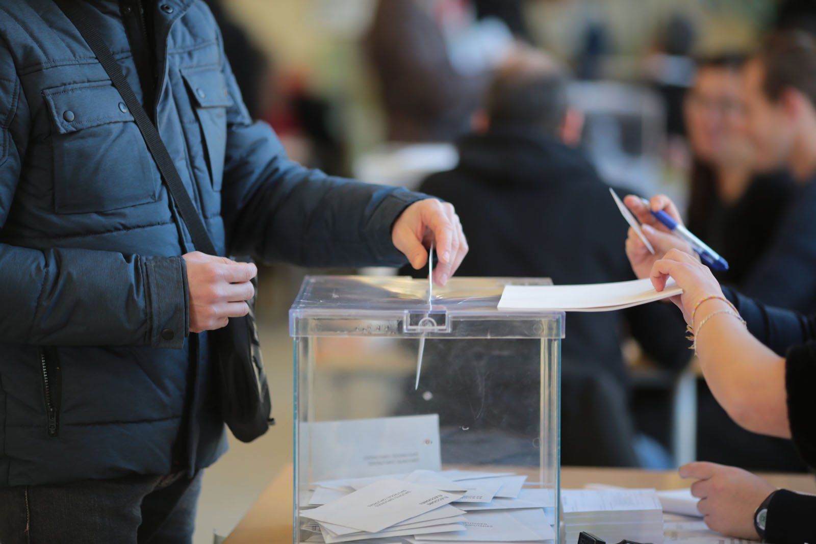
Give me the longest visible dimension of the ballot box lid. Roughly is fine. 0.3 metres
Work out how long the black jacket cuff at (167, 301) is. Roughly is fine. 0.1 metres
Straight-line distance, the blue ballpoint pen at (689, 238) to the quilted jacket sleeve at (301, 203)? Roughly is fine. 0.5 metres
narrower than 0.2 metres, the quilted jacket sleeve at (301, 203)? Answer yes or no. Yes
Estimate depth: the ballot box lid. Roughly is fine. 1.7 metres
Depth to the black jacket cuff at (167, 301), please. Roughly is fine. 1.7 metres
